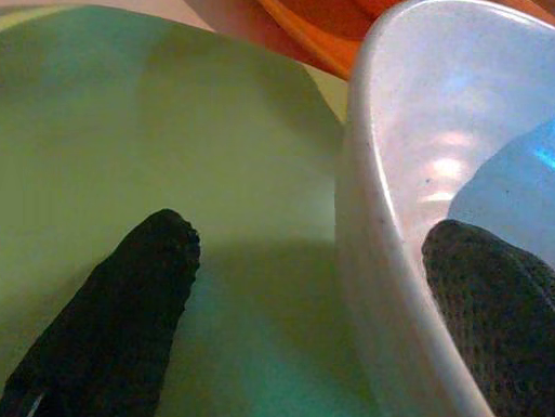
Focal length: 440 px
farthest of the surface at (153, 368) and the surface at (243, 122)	The surface at (243, 122).
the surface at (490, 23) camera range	11.8 cm.
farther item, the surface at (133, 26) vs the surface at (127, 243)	The surface at (133, 26).
